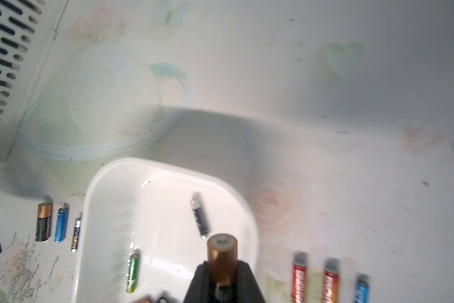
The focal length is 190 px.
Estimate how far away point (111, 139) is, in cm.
25.7
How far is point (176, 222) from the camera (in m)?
0.23
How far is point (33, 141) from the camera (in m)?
0.29
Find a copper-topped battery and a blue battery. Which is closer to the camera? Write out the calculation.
Copper-topped battery: pixel (222, 242), depth ≈ 8.9 cm
Blue battery: pixel (64, 211), depth ≈ 27.0 cm
Comparison: 8.9 < 27.0
Answer: copper-topped battery
